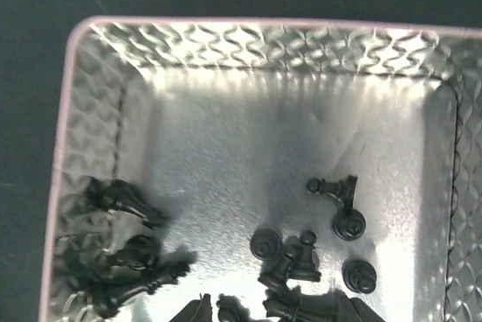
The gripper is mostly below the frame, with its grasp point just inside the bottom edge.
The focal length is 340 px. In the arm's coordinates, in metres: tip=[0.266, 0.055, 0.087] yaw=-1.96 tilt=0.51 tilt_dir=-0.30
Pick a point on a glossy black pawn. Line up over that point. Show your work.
Glossy black pawn: at (305, 270)
Spot straight below the gripper: (281, 276)
Error right in the picture ≈ 0.012 m
Error up in the picture ≈ 0.003 m
Picture right, in the arm's axes = (cos(yaw), sin(yaw)) = (cos(-1.96), sin(-1.96)) = (-0.379, -0.925)
Picture up, in the arm's axes = (-sin(yaw), cos(yaw)) = (0.925, -0.379)
Move = error right × picture right + error up × picture up = 0.012 × (-0.379, -0.925) + 0.003 × (0.925, -0.379) = (-0.002, -0.012) m
Target = tip + move = (0.266, 0.055) + (-0.002, -0.012) = (0.264, 0.043) m
Length of the move = √((-0.002)² + (-0.012)²) = 0.012 m
Lined up before moving (within 0.02 m)? 0.012 < 0.02, so yes
